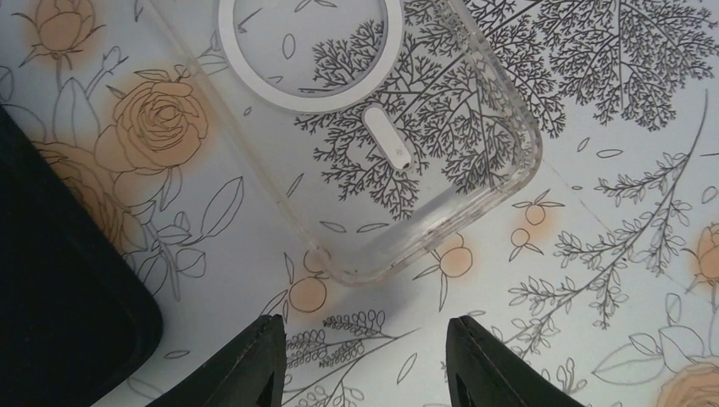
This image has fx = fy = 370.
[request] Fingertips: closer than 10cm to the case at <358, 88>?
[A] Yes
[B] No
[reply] [A] Yes
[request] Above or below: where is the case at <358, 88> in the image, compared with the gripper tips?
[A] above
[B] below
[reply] [A] above
